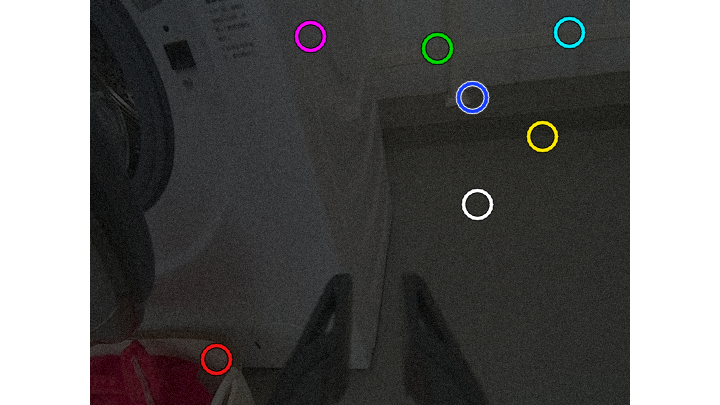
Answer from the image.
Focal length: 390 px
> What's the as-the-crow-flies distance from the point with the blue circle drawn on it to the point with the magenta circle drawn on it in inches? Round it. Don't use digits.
thirty-seven inches
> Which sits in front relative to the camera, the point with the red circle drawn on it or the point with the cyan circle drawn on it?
the point with the red circle drawn on it
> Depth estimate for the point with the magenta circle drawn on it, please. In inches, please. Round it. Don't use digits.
fifteen inches
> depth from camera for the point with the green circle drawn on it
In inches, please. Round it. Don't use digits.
forty-four inches
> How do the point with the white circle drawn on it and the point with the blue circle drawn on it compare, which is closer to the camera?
the point with the white circle drawn on it
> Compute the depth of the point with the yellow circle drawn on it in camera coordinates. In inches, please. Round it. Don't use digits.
forty-two inches
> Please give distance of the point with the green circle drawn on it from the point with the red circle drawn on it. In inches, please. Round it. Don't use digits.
thirty-nine inches
